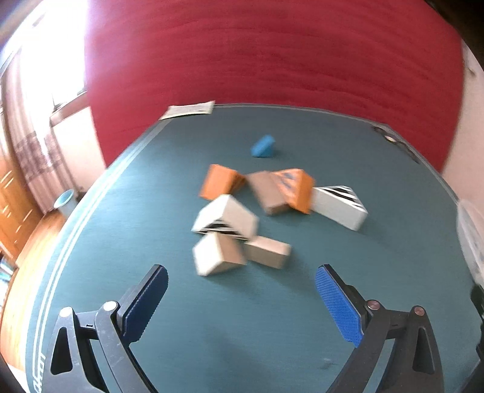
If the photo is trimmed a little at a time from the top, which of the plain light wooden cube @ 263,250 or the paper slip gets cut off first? the paper slip
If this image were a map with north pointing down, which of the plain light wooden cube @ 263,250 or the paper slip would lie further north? the plain light wooden cube
